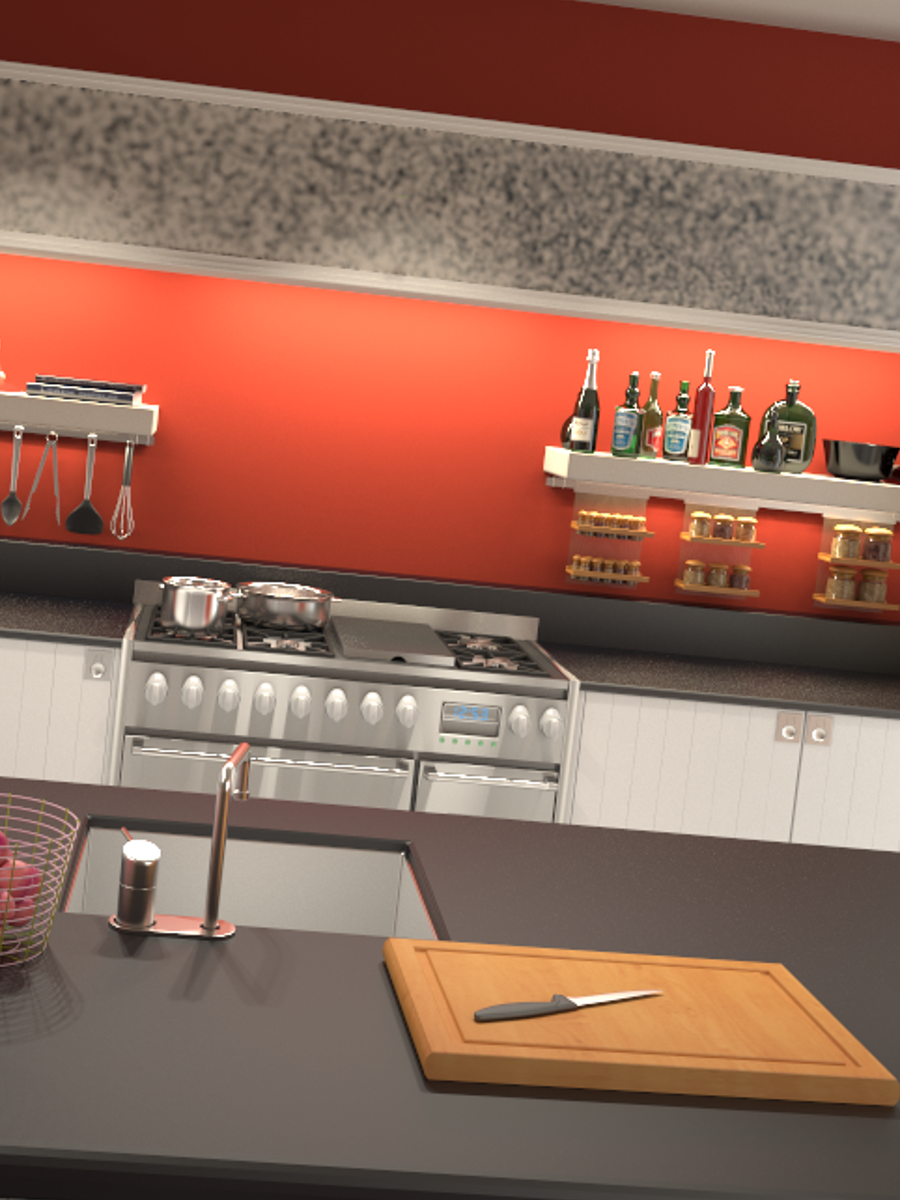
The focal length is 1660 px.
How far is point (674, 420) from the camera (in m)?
5.39
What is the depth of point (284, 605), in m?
5.13
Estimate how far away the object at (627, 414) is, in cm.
525.4
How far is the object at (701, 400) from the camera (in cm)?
533.9
